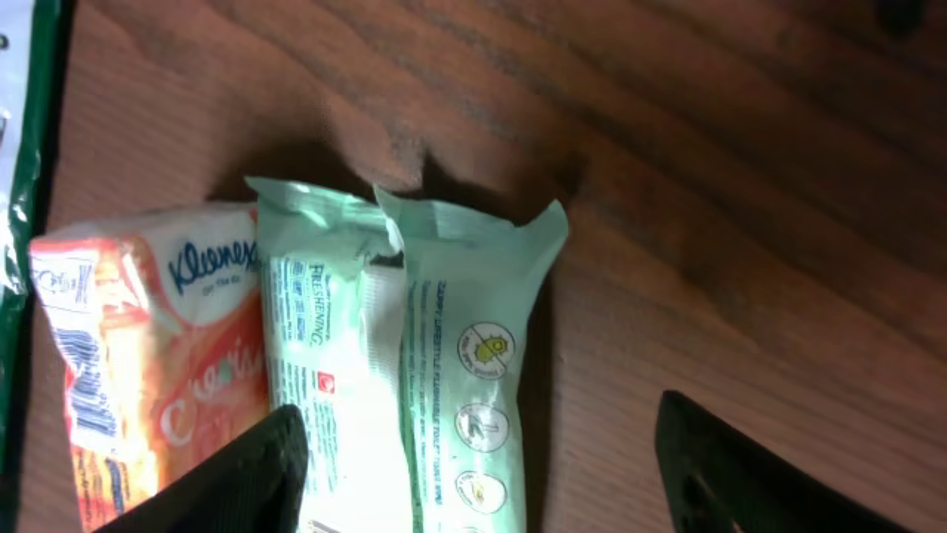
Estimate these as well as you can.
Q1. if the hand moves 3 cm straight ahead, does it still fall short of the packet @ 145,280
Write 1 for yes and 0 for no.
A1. 0

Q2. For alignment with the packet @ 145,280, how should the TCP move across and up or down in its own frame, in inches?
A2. 2.5 in to the left; 1.2 in up

